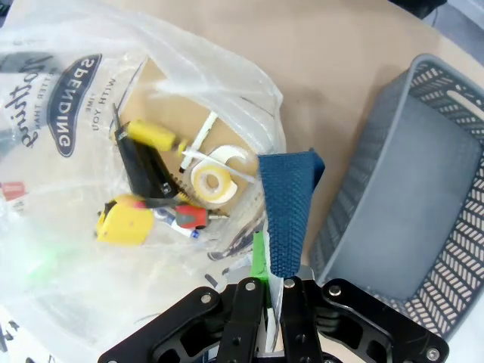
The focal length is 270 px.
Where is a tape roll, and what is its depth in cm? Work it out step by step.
Location: (209, 193)
Endpoints: (193, 177), (229, 189)
Size in pixels = sqrt((229 - 193)^2 + (189 - 177)^2) = 38 px
Real size ≈ 4.8 cm
Distance from the camera = focal length * real size / size in pixels = 270 * 4.8 / 38 = 34.1 cm
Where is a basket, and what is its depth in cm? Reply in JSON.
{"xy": [401, 234], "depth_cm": 35.6}
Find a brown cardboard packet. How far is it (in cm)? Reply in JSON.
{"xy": [178, 113], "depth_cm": 34.9}
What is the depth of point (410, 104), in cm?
32.2
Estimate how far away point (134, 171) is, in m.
0.32
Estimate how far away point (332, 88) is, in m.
0.33
